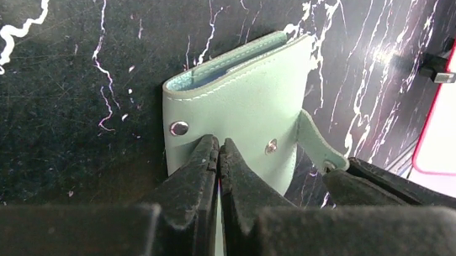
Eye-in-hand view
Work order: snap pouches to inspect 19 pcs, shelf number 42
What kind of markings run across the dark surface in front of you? White, marble-like veins
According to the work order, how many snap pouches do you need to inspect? 19 pcs
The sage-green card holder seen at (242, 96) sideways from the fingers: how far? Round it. 1 centimeter right.
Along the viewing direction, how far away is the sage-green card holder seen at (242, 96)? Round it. 15 centimeters.
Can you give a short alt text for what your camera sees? Gripper above a pale green pouch
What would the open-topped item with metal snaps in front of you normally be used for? It is normally used to hold and carry small items.
